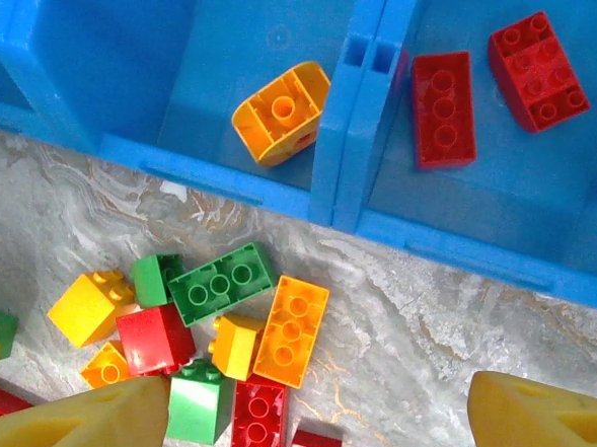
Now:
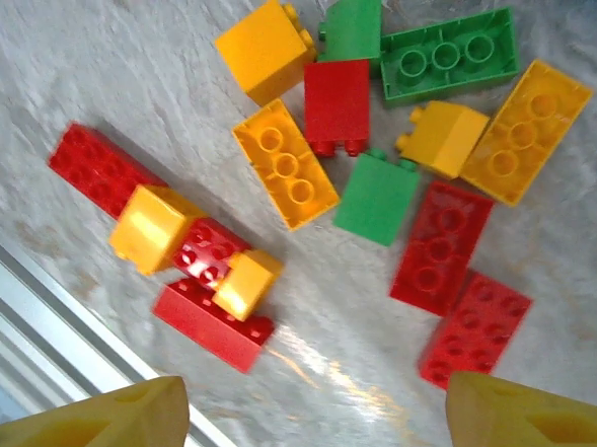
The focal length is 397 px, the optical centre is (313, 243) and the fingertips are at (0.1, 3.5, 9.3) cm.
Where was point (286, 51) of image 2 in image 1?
[100, 312]
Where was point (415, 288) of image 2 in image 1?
out of view
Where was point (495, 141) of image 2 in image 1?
[273, 339]
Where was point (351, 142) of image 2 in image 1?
[166, 368]
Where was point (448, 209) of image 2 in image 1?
[253, 400]
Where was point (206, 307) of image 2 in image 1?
out of view
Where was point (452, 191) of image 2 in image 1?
[252, 385]
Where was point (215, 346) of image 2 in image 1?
out of view
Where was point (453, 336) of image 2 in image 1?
out of view
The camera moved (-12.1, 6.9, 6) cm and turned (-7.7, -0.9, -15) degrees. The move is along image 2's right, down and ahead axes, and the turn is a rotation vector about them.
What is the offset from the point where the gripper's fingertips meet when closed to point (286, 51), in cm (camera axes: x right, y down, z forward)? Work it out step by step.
In image 1: (100, 312)
Lens distortion: small
With the camera's turn undone = (100, 312) rotated by (7.7, 0.9, 15) degrees = (105, 203)
Disparity in x = 105 - 286 = -181 px
Pixels from centre = 105 - 313 = -208 px
Depth = (focal length × move right - pixels from centre × move ahead) / disparity = (397 × (-12.1) - (-208) × 6) / (-181) = (-4803.7 - (-1248)) / (-181) = -3555.7 / (-181) = 19.6 cm
Right of the camera = (x - centre x) × depth / focal length = (286 - 313) × 19.6 / 397 = -1.3 cm
Down from the camera = (y - centre y) × depth / focal length = (51 - 243) × 19.6 / 397 = -9.5 cm
From the fingertips = (right, down, depth) - fingertips = (-1.3, -9.5, 19.6) - (0.1, 3.5, 9.3) = (-1.4, -13.0, 10.3) cm
Between the fingers? no
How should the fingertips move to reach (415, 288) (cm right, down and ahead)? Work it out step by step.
In image 1: out of view, so can't triangulate
Depth ≈ 20.6 cm
Right of the camera = (x - centre x) × depth / focal length = (415 - 313) × 20.6 / 397 = 5.3 cm
Down from the camera = (y - centre y) × depth / focal length = (288 - 243) × 20.6 / 397 = 2.3 cm
From the fingertips = (right, down, depth) - fingertips = (5.3, 2.3, 20.6) - (0.1, 3.5, 9.3) = (5.2, -1.2, 11.3) cm
Between the fingers? no
